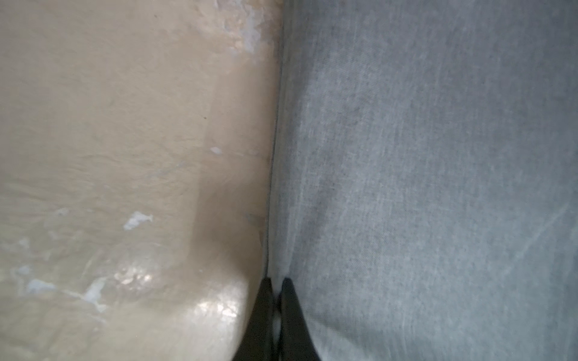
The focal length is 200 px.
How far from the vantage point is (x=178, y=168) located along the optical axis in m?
0.110

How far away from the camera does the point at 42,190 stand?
94 millimetres

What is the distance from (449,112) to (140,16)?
16.0 cm

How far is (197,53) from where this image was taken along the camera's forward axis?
0.366ft

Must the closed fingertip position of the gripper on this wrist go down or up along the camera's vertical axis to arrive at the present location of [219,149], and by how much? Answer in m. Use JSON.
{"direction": "up", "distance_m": 0.065}

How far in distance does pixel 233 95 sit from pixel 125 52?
0.182 feet

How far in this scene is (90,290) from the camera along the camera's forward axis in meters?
0.100

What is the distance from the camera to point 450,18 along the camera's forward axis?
0.306 ft

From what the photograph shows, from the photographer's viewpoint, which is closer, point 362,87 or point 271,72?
point 362,87

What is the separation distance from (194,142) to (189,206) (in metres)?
0.033

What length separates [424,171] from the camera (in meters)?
0.093

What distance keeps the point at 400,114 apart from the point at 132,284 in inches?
6.08

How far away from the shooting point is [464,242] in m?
0.094

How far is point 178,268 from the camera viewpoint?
110 millimetres

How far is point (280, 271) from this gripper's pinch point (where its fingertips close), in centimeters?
1.2

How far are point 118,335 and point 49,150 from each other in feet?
0.300

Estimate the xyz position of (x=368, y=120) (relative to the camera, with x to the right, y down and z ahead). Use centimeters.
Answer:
(4.1, -2.5, 9.5)

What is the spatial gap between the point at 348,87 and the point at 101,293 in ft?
0.514

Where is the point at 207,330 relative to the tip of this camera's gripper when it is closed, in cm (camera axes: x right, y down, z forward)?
(-4.3, 3.1, 1.9)

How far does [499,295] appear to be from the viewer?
97mm

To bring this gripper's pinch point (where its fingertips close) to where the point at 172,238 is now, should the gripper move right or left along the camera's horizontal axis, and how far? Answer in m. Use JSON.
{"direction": "left", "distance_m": 0.060}

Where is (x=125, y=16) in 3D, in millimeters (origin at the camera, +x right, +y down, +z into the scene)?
(-80, -77, 103)

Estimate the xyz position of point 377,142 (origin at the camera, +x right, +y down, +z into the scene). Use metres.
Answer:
(0.044, -0.015, 0.094)
